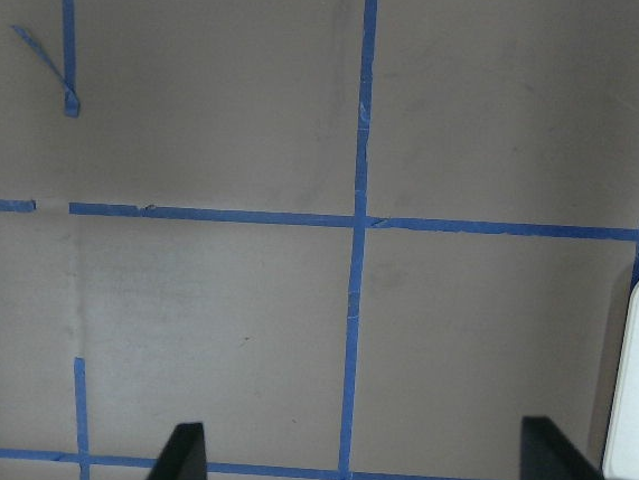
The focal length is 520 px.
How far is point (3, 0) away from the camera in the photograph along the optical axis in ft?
1.379

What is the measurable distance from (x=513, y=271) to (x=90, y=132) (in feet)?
1.232

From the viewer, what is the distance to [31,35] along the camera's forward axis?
424mm

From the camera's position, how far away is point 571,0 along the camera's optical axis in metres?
0.404

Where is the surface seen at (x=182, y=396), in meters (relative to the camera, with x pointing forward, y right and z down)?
(0.476, -0.125, 0.144)

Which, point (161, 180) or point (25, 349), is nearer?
point (161, 180)

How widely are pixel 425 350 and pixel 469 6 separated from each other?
28.7 cm

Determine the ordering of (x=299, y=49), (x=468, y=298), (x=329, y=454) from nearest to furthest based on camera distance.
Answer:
(x=299, y=49) < (x=468, y=298) < (x=329, y=454)

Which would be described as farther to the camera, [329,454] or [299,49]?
[329,454]

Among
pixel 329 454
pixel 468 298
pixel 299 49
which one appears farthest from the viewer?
pixel 329 454

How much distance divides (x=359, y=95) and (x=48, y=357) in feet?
1.189

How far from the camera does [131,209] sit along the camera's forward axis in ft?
1.465

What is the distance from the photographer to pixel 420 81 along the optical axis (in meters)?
0.419

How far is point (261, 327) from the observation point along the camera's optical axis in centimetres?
46.1

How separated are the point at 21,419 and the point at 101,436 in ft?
0.252

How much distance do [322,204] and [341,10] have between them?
0.154m

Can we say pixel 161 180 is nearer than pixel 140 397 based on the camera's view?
Yes

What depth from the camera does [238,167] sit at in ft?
1.434

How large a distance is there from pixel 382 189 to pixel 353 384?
0.176 m

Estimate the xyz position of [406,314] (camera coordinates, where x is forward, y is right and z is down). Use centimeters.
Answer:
(45.4, 7.6, 6.6)

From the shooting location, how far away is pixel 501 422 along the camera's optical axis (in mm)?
468

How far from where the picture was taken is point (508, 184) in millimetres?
431

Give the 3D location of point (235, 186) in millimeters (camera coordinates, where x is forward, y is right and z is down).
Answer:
(440, -71, -45)
